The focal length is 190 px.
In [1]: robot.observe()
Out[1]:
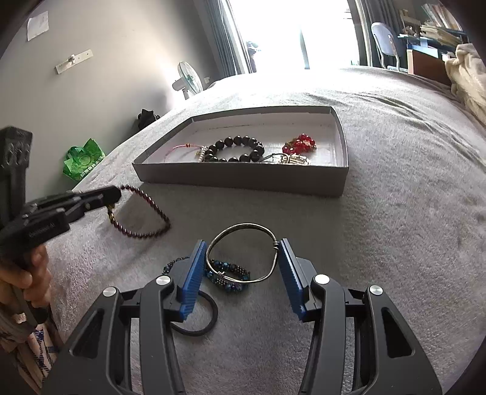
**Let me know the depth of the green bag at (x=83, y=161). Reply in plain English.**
Seen from the camera, the green bag at (x=83, y=161) lies at a depth of 955 mm.

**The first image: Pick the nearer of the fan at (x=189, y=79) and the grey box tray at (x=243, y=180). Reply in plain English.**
Of the fan at (x=189, y=79) and the grey box tray at (x=243, y=180), nearest the camera position is the grey box tray.

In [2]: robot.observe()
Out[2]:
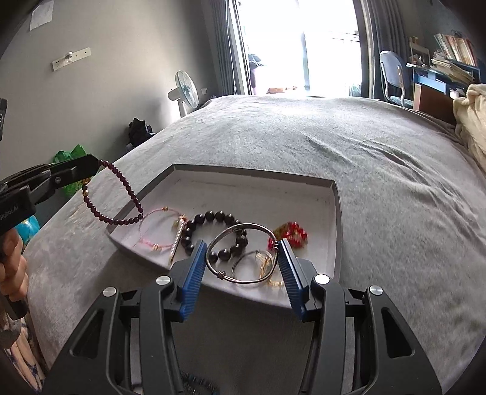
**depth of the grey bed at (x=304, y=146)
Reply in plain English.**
From where the picture was taken, the grey bed at (x=304, y=146) is about 415 mm away.

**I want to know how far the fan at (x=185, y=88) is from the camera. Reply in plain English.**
Along the camera's viewing axis, the fan at (x=185, y=88) is 1500 mm out.

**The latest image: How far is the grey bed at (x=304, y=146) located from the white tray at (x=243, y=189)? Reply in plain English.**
A string stretched from the grey bed at (x=304, y=146) to the white tray at (x=243, y=189) would measure 208 mm.

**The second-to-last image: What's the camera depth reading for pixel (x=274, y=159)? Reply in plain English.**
Looking through the camera, pixel (x=274, y=159) is about 239 mm away.

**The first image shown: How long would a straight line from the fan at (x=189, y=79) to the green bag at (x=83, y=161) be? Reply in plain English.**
The vector from the fan at (x=189, y=79) to the green bag at (x=83, y=161) has a length of 1237 mm.

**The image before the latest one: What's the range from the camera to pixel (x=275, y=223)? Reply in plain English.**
In camera coordinates, pixel (x=275, y=223) has a depth of 165 mm.

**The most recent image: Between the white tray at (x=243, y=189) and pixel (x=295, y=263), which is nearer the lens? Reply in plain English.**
Comparing how far pixel (x=295, y=263) and the white tray at (x=243, y=189) are from the camera, the nearer is pixel (x=295, y=263).

